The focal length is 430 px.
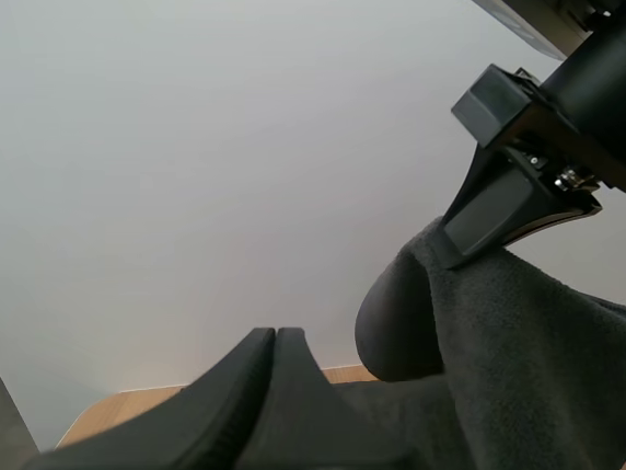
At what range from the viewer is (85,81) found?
17.71 inches

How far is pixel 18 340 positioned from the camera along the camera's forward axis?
1.872 feet

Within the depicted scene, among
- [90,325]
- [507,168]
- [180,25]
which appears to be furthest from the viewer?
[90,325]

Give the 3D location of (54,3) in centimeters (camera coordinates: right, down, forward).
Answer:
(-25.5, -22.8, 42.3)

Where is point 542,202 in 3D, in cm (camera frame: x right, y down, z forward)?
(9.7, -1.4, 17.6)

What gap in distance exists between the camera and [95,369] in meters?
0.59

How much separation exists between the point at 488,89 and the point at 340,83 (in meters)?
0.31

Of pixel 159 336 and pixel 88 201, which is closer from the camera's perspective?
pixel 88 201

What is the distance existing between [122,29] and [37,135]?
153mm

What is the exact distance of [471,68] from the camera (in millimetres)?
441

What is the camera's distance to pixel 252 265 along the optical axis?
52.8cm

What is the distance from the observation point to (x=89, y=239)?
20.34 inches

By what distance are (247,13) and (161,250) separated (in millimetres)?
285

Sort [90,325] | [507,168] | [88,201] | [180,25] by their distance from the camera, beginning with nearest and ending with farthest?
1. [507,168]
2. [180,25]
3. [88,201]
4. [90,325]

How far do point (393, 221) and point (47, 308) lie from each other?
0.46 metres

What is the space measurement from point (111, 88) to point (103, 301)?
26.6 cm

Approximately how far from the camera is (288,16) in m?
0.42

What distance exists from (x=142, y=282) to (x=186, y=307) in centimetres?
6.3

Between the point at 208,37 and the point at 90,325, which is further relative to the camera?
the point at 90,325

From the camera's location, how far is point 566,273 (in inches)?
20.84

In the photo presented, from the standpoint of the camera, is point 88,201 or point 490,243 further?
point 88,201

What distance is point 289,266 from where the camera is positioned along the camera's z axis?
52.8cm

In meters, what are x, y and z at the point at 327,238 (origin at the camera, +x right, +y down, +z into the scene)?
(0.018, 0.004, 0.514)
